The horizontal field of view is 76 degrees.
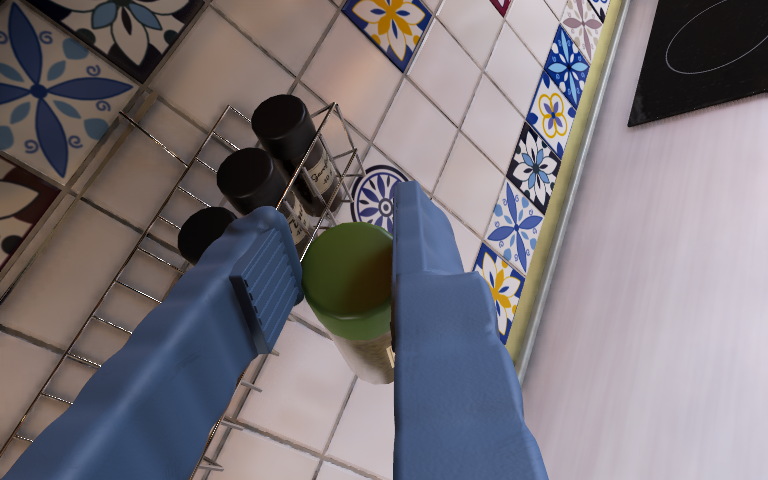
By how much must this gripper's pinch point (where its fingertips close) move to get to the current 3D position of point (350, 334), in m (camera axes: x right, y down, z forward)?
(-0.019, 0.043, 0.002)

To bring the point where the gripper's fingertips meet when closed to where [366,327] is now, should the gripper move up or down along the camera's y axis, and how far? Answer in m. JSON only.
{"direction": "down", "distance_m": 0.039}

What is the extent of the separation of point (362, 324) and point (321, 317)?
17 mm

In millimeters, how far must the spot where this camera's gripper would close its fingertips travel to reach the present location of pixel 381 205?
358

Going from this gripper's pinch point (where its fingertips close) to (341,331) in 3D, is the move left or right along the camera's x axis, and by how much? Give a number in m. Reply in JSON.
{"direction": "left", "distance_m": 0.023}

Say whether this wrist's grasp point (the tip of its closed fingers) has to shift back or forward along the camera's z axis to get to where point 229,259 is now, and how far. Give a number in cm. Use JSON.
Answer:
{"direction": "back", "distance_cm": 3.7}

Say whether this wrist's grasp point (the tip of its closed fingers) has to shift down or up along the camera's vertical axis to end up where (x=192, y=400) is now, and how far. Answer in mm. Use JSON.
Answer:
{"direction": "down", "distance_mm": 47}

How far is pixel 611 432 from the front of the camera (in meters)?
0.548

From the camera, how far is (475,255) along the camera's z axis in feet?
2.091

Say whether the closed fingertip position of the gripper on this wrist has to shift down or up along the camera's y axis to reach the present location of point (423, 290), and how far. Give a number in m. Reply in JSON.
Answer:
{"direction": "down", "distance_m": 0.017}

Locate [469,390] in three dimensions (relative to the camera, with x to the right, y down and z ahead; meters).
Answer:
(0.015, 0.026, 0.084)

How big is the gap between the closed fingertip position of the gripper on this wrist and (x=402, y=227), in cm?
4.4

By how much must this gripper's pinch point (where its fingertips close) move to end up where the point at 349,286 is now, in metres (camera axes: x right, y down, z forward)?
(-0.019, 0.023, -0.008)

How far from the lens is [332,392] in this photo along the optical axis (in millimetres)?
494

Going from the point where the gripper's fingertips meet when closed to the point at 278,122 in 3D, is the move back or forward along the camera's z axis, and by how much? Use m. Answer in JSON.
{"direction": "forward", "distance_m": 0.162}

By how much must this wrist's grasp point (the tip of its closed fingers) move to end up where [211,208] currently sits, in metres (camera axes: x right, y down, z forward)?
(-0.121, -0.015, 0.136)

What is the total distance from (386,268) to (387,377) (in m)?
0.099

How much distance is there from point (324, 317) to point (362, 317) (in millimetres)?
16

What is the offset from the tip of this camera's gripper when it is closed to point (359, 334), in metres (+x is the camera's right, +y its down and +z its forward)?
(-0.016, 0.043, 0.002)

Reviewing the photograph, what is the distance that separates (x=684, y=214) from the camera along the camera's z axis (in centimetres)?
62.7
